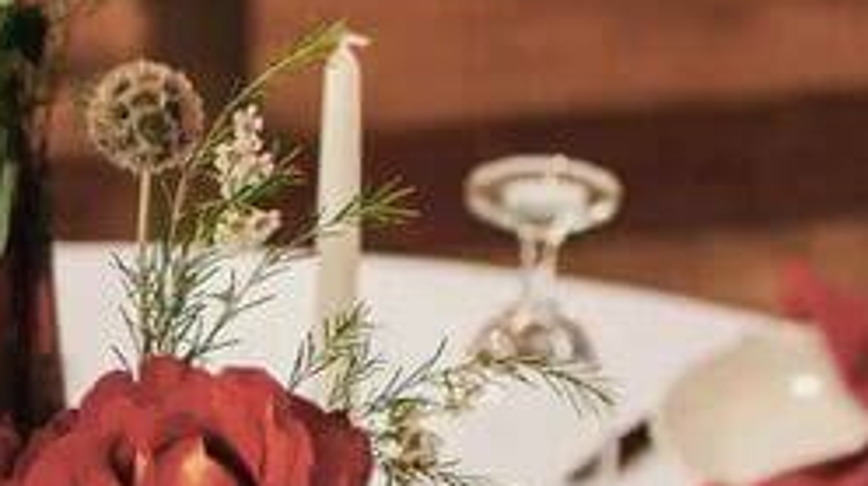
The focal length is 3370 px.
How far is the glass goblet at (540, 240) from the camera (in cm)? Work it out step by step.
Opposite edges: (543, 154), (544, 368)
Physical size: about 10.9 cm
Size in the image = sqrt((544 - 543)^2 + (368 - 154)^2) = 214 px
Depth = focal length * physical size / size in the image = 3370 * 10.9 / 214 = 171.6 cm
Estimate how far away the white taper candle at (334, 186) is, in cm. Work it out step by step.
Opposite edges: (344, 34), (336, 330)
Physical size: about 11.7 cm
Size in the image = sqrt((344 - 336)^2 + (330 - 34)^2) = 296 px
Depth = focal length * physical size / size in the image = 3370 * 11.7 / 296 = 133.2 cm
